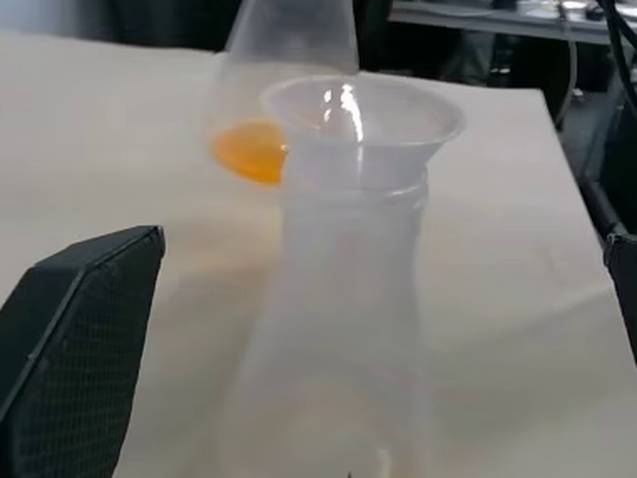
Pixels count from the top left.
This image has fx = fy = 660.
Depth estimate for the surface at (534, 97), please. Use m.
0.691m

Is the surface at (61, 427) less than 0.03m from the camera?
nope

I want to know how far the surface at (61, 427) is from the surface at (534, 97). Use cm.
69.5cm

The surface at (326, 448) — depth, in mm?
257mm

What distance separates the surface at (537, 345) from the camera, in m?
0.326m

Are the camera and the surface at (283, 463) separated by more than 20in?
nope

